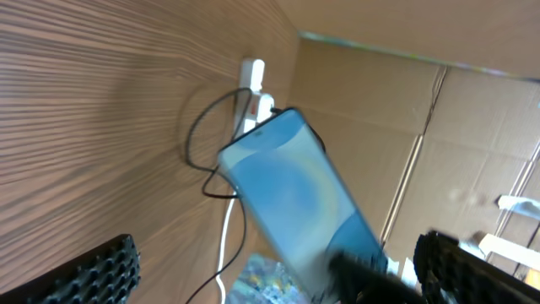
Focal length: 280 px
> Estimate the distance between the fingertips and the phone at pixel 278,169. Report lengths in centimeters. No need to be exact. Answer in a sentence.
The distance from the fingertips to the phone at pixel 278,169 is 12 cm.
